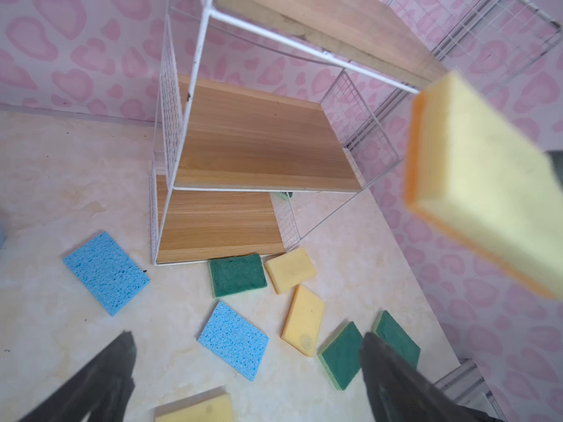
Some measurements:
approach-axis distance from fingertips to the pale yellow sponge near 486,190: 32 mm.
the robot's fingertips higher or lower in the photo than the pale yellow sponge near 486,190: Lower.
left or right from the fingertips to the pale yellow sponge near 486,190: Right.
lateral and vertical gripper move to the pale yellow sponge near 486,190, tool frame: Right by 104 mm, up by 49 mm.
